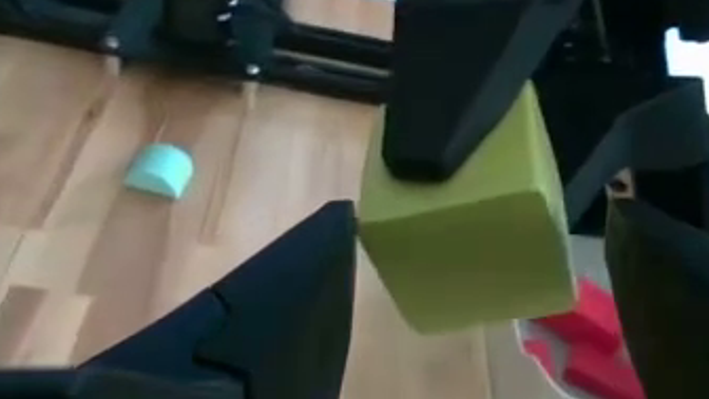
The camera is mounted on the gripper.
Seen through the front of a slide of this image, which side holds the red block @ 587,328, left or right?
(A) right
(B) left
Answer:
A
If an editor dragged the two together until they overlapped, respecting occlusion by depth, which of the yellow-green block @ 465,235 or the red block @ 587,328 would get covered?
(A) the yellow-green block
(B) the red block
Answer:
B
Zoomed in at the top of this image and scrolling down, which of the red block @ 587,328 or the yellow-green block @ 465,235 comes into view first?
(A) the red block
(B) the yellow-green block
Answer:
B
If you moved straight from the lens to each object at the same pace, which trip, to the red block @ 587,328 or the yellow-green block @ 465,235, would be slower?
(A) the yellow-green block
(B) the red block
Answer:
B
